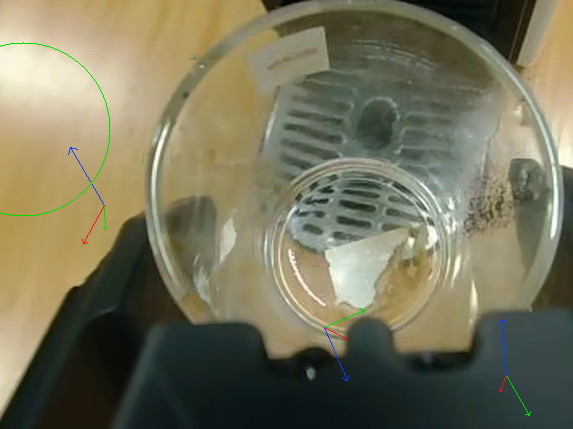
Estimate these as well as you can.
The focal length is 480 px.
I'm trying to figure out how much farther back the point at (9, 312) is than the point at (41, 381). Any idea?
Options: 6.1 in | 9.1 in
6.1 in
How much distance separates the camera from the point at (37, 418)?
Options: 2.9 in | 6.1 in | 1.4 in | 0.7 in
2.9 in
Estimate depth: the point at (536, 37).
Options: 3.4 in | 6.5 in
6.5 in
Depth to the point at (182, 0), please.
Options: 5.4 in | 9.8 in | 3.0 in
9.8 in
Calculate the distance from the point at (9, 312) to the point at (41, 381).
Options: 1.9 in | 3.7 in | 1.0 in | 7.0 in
7.0 in
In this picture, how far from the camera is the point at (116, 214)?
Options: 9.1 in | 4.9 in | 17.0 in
9.1 in
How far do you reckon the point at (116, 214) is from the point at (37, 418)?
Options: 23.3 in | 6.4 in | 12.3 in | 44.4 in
6.4 in
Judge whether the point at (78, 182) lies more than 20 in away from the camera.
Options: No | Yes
No
